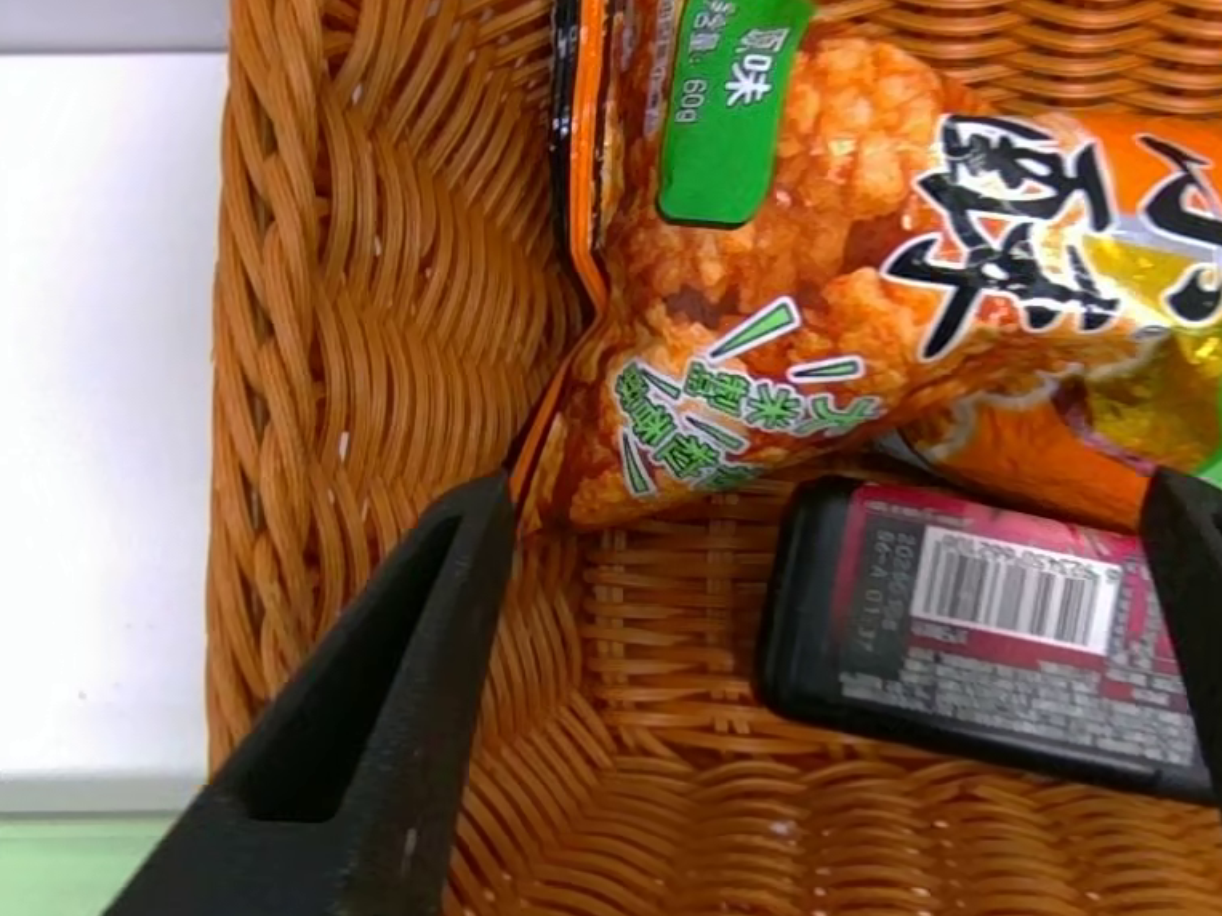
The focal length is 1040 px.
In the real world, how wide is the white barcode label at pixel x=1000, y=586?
17 mm
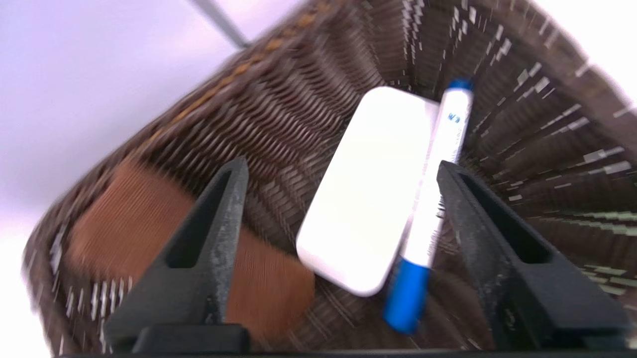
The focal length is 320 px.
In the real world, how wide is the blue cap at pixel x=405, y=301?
20 mm
